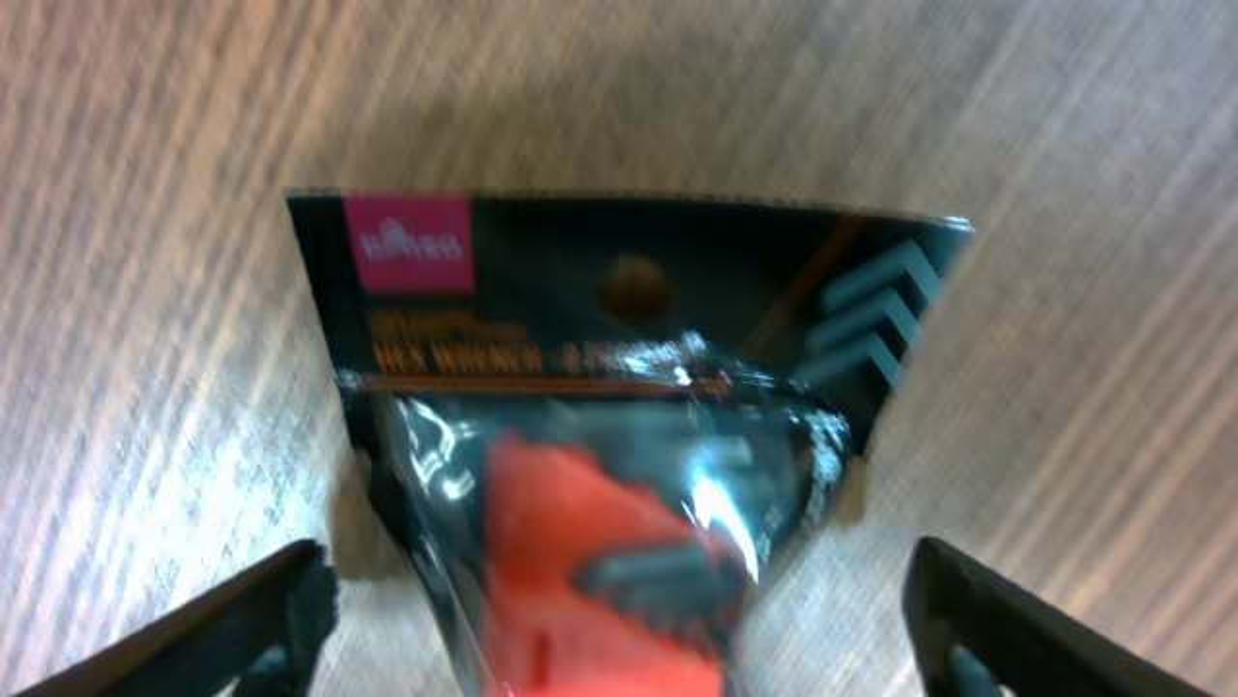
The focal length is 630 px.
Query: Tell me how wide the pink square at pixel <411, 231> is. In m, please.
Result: 0.013 metres
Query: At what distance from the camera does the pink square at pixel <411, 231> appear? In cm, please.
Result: 7.3 centimetres
